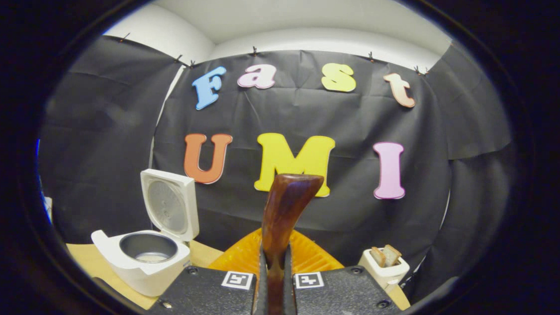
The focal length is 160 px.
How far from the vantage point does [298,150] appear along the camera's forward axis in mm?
747

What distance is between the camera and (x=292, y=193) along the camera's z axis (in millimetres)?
81

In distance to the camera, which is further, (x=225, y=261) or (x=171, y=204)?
(x=171, y=204)

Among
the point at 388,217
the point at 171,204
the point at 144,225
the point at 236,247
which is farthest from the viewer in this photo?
the point at 144,225

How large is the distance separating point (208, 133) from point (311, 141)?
0.58 meters

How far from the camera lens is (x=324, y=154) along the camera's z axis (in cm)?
72.3

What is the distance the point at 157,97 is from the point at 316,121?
1.10 metres

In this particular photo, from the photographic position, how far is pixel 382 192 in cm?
62.4

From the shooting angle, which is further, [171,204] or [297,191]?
[171,204]

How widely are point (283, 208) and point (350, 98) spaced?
0.86 meters

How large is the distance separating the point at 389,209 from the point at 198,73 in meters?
1.61

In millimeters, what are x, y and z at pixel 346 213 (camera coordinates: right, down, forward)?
(311, 290, 648)

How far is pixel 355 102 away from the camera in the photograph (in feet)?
2.42

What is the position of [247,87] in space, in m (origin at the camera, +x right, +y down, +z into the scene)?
(-0.192, -0.483, 0.868)

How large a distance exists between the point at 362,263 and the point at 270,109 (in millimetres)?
906

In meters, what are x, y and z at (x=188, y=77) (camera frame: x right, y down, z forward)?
(-0.735, -0.758, 0.987)

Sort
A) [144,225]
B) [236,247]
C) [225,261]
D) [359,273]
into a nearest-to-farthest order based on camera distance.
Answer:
[359,273], [225,261], [236,247], [144,225]

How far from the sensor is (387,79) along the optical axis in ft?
2.36

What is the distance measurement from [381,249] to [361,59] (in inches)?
48.52

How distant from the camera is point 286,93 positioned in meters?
0.82

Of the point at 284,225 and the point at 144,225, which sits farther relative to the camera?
the point at 144,225

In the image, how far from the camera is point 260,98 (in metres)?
0.84

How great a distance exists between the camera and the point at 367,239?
0.60 metres
